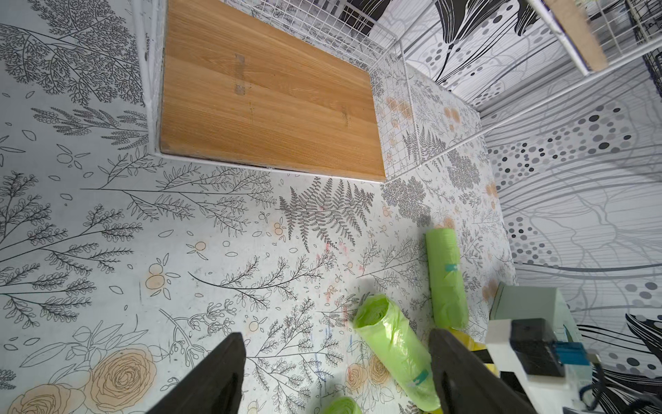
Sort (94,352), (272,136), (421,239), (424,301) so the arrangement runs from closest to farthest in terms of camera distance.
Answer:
(94,352) → (272,136) → (424,301) → (421,239)

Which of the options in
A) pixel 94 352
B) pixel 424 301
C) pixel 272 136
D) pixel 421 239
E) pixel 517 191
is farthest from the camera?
pixel 517 191

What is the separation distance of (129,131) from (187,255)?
0.117 metres

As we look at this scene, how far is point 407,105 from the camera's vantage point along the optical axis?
482 mm

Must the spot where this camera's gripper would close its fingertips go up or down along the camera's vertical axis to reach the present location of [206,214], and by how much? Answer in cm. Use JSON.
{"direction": "up", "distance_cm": 4.5}

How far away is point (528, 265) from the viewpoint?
0.641 meters

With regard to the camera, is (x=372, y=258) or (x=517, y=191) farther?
(x=517, y=191)

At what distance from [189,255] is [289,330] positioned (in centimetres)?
12.3

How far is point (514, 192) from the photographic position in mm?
673

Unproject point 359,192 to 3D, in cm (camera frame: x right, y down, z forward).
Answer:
(3.6, -2.2, 35.3)

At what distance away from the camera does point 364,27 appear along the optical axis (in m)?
0.469

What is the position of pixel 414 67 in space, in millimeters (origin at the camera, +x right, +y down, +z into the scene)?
(195, -324, 573)

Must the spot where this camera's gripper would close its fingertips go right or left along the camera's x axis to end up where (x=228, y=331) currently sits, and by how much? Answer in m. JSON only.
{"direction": "left", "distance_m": 0.100}

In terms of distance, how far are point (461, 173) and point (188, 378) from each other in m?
0.601

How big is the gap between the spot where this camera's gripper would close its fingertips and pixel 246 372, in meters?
0.176

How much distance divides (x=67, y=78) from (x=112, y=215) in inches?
4.50

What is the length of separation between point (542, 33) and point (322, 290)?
2.346 feet

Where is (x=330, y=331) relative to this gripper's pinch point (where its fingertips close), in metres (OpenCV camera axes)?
(-0.006, 0.086, 0.182)

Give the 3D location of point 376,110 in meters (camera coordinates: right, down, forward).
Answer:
(0.075, -0.164, 0.419)

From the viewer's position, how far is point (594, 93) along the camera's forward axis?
0.555 meters

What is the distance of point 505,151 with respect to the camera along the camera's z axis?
698 millimetres

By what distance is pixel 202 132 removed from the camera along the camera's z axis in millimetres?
233

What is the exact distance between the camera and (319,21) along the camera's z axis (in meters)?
0.389

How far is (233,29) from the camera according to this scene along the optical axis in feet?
0.921

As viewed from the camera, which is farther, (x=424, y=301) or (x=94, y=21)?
(x=424, y=301)

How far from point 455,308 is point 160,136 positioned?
1.384ft

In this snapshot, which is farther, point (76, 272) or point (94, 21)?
point (94, 21)
